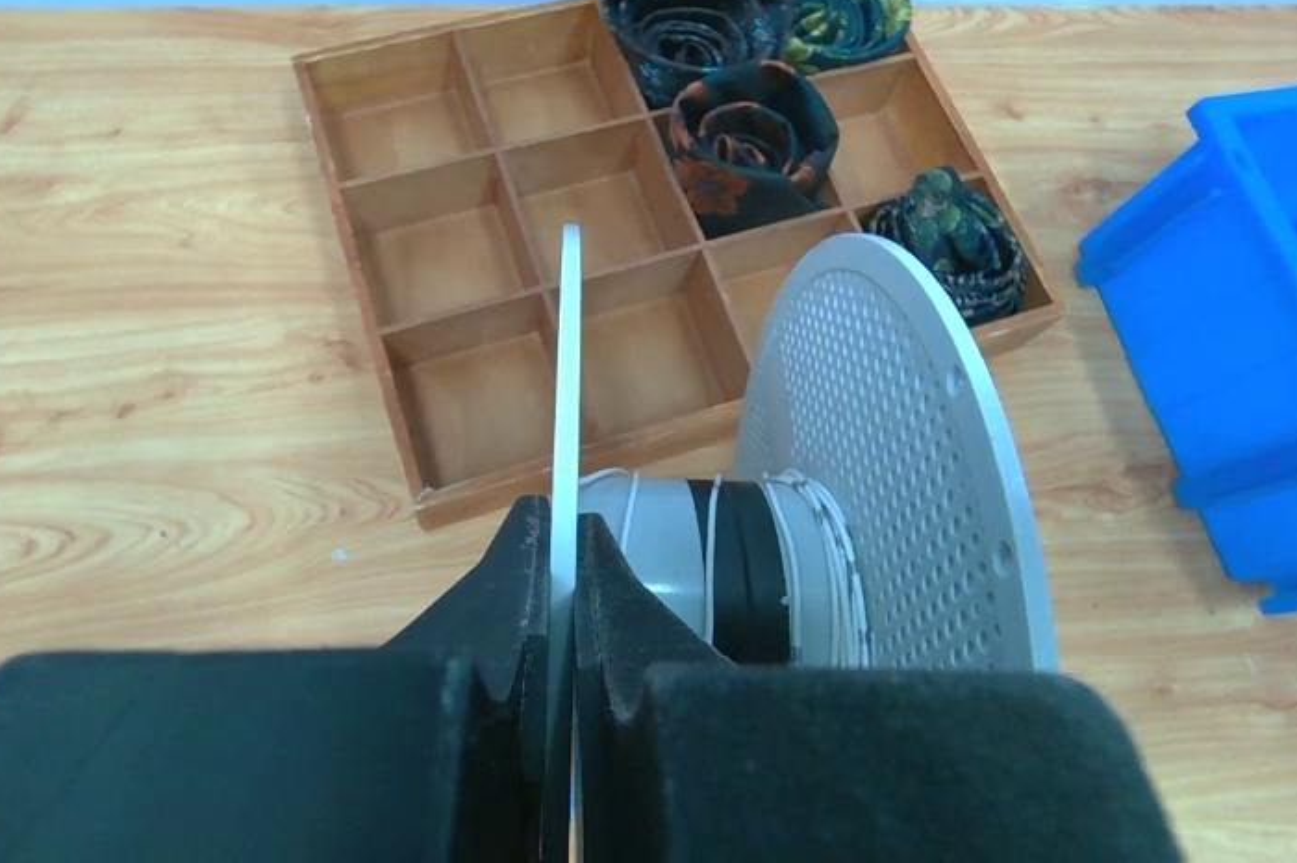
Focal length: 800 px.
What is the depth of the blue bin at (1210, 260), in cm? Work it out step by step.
Physical size ≈ 22.2 cm
Edge pixels: (1208, 99), (1208, 536)
Apparent size = 536 − 99 = 437 px
Distance = focal length × physical size / apparent size = 800 × 22.2 / 437 = 40.6 cm
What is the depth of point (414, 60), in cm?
45.1
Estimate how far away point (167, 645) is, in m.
0.370
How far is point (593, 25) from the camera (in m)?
0.464
